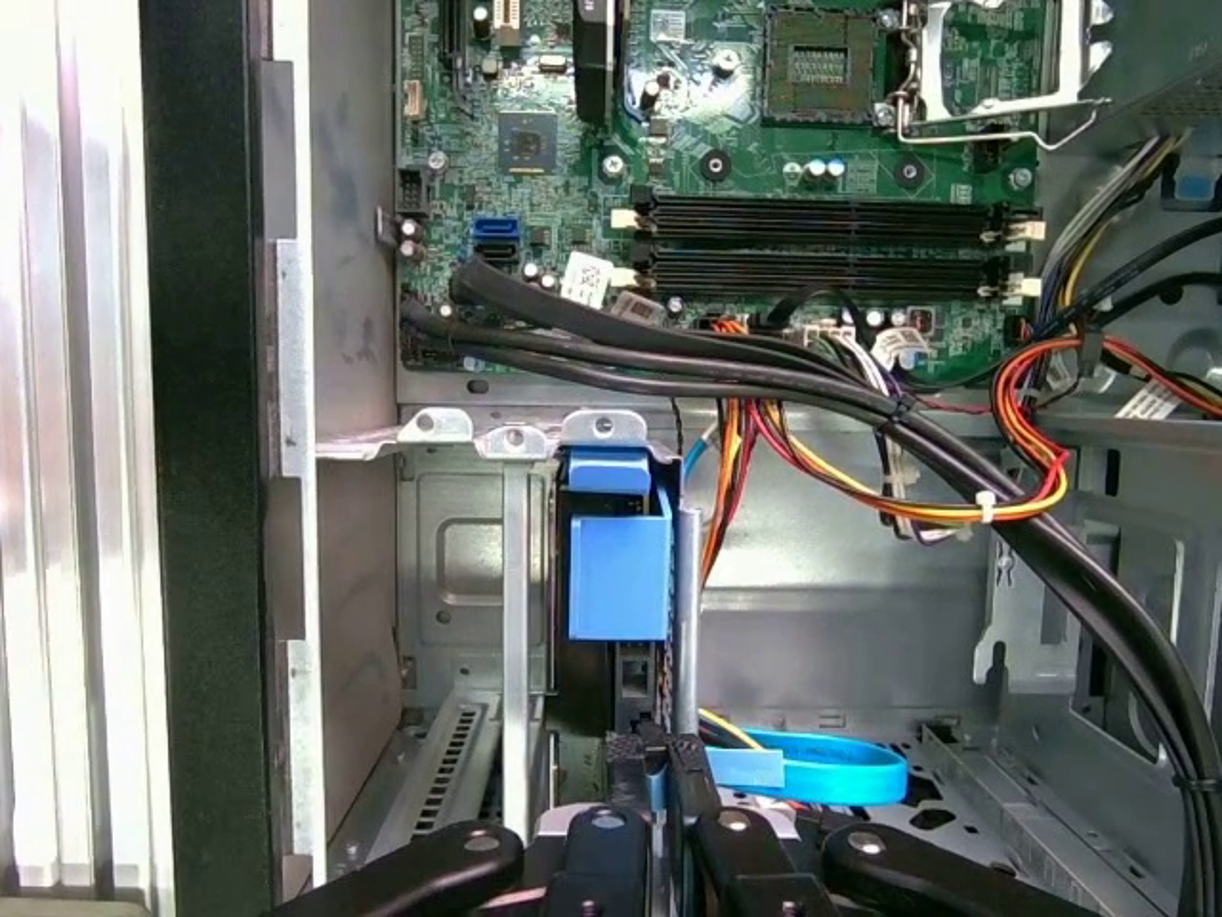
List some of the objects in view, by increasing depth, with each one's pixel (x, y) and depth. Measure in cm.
blue plastic drive caddy: [619, 566], 15.6 cm
blue plastic strap: [736, 768], 15.9 cm
blue plastic strap: [818, 768], 15.9 cm
black cable bundle: [606, 352], 22.0 cm
green motherboard: [758, 102], 28.4 cm

